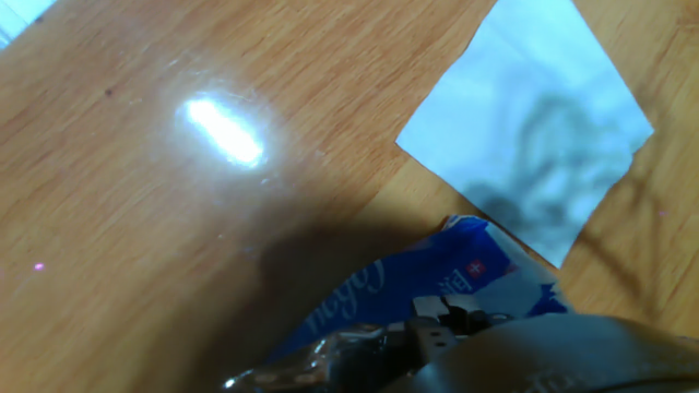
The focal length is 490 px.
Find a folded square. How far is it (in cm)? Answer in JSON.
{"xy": [531, 126], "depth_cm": 26.9}
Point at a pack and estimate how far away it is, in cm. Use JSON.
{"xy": [405, 289], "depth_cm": 22.6}
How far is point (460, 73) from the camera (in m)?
0.259
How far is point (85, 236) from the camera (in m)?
0.223
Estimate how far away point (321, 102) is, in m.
0.244
